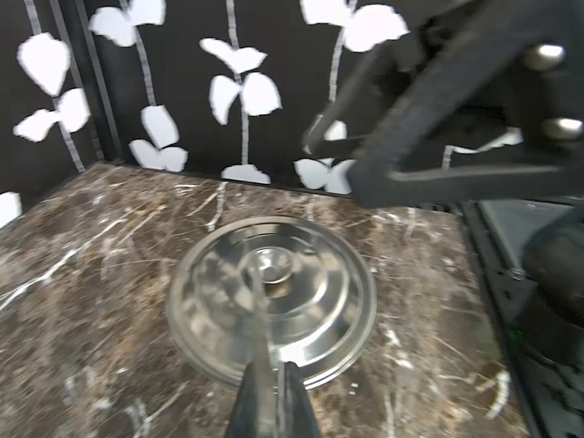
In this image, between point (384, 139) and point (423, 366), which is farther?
point (423, 366)

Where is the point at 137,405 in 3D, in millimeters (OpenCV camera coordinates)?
(-146, 162, 302)

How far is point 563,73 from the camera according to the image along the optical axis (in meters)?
0.084

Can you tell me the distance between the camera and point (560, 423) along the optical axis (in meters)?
0.303

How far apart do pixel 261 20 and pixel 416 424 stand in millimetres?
560

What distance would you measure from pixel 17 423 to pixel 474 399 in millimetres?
419

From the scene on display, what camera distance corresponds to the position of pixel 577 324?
0.304 meters

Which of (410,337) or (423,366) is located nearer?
(423,366)

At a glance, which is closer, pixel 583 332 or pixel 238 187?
pixel 583 332

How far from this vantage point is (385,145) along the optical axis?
0.103 meters

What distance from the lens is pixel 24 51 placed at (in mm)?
497

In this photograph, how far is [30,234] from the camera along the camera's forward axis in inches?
18.67

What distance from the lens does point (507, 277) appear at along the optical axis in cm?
43.0

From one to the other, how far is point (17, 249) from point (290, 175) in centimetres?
47.9

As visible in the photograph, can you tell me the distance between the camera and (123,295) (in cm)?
39.7

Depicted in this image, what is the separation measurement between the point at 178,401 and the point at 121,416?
5.1 cm

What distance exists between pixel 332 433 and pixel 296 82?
49.4 cm

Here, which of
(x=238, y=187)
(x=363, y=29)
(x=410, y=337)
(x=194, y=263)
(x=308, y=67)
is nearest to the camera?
(x=410, y=337)

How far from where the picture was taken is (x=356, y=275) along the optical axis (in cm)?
43.3

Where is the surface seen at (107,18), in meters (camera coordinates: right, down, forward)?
(-0.357, -0.362, 0.565)

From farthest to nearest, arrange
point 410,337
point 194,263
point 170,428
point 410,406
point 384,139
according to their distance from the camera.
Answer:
point 194,263 → point 410,337 → point 410,406 → point 170,428 → point 384,139

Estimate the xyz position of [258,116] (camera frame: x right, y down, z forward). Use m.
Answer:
(-0.069, -0.193, 0.617)

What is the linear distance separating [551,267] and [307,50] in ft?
1.448
